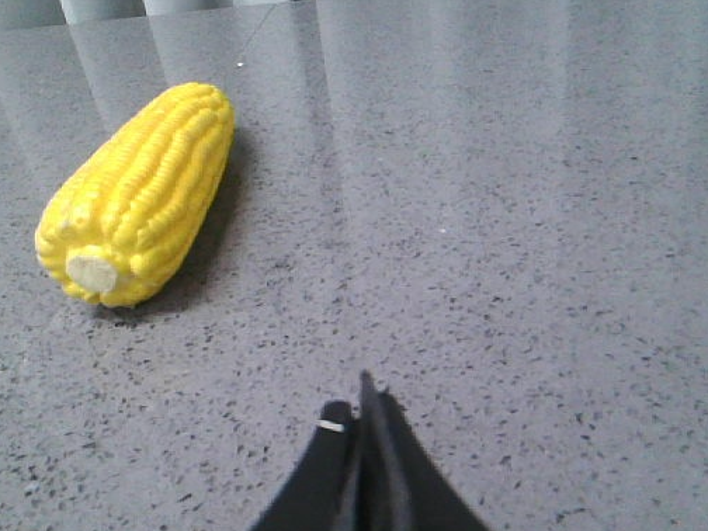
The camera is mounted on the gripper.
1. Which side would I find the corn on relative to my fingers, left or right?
Left for the corn.
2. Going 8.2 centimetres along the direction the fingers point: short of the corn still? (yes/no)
yes
